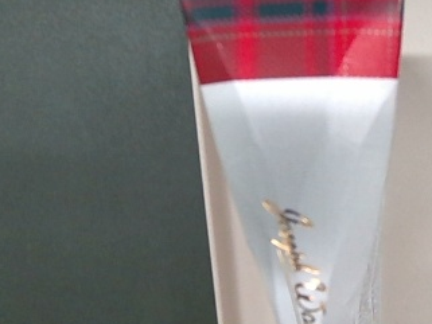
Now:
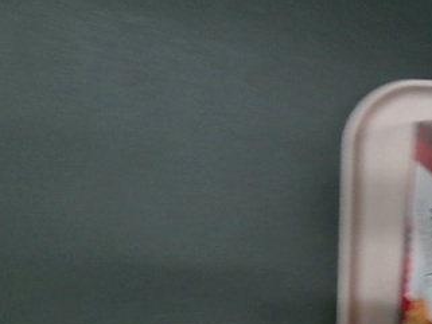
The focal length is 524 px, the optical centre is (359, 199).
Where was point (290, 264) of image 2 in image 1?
[159, 175]
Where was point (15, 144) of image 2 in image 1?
out of view
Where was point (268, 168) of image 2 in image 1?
[124, 75]
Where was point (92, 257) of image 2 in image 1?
out of view
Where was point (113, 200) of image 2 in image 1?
out of view
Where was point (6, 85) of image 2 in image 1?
out of view
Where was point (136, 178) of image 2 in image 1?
out of view
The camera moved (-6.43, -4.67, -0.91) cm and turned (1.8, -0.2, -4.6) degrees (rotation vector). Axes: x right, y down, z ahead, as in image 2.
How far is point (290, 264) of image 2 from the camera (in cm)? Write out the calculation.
Same point in image 1: (159, 175)
Lens distortion: small
Corrected for the turn = (159, 175) rotated by (-1.8, 0.2, 4.6) degrees = (163, 176)
Parallax in x = 163 - 290 = -127 px
Pixels from centre = 163 - 359 = -196 px
Depth = (focal length * move right - pixels from centre * move ahead) / parallax = (524 * (-6.43) - (-196) * (-0.91)) / (-127) = (-3369.32 - 178.36) / (-127) = -3547.68 / (-127) = 27.9 cm
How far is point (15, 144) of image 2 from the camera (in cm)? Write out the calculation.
Same point in image 1: out of view, so can't triangulate
Depth by eye: about 26.8 cm
